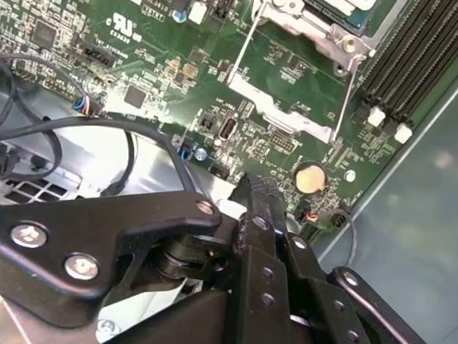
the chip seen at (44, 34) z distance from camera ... 20.8 centimetres
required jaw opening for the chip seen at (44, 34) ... 1.3 centimetres
